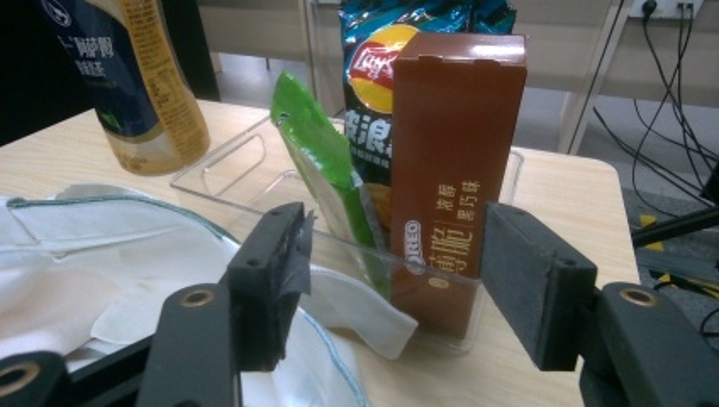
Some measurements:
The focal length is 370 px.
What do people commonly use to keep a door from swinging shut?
A doorstop
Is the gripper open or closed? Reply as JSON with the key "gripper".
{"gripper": "open"}
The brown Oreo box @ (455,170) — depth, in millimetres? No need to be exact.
173 millimetres
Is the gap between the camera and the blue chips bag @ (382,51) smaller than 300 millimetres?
yes
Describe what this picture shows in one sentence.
A dark gripper reaches over a wooden table towards a clear plastic container of packaged snacks, with a bottle and some white fabric nearby.
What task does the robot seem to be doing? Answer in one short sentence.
It seems to be picking up or placing snacks in a clear container on a table.
